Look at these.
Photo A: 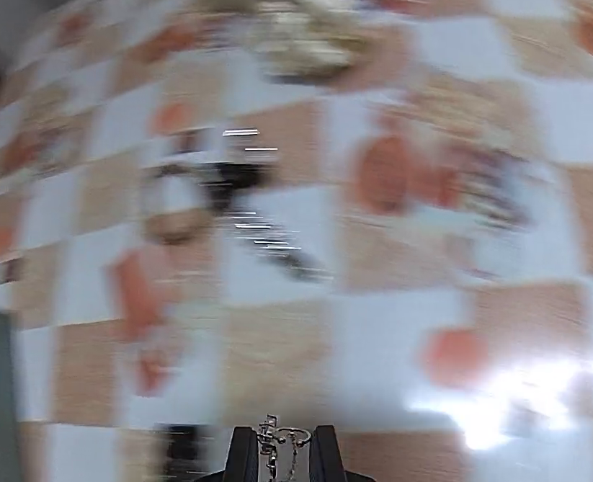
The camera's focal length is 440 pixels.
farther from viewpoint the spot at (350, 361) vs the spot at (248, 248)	spot at (248, 248)
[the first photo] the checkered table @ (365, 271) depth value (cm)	22.2
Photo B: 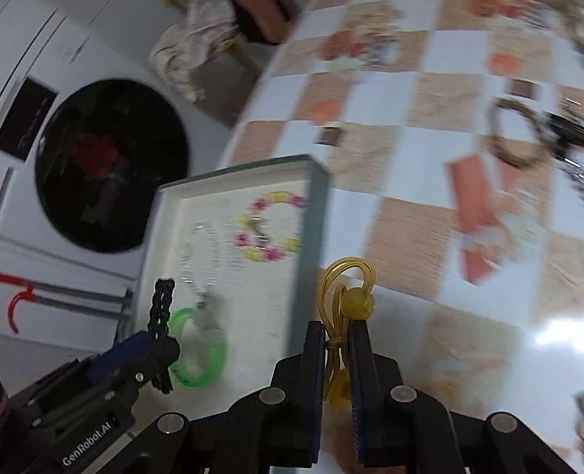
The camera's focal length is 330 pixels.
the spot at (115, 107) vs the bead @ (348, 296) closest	bead @ (348, 296)
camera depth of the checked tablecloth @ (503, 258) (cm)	18.2
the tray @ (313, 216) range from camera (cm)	25.3
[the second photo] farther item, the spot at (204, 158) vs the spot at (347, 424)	spot at (204, 158)
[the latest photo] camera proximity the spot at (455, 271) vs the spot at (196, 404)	spot at (455, 271)
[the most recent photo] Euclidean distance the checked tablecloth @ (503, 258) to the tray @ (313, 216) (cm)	14.3
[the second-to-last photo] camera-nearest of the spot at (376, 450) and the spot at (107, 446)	spot at (376, 450)
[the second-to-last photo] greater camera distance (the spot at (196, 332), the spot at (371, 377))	spot at (196, 332)
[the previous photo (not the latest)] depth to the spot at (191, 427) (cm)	21.4
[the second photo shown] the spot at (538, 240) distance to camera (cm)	17.0
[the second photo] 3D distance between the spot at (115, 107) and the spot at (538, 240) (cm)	96.7
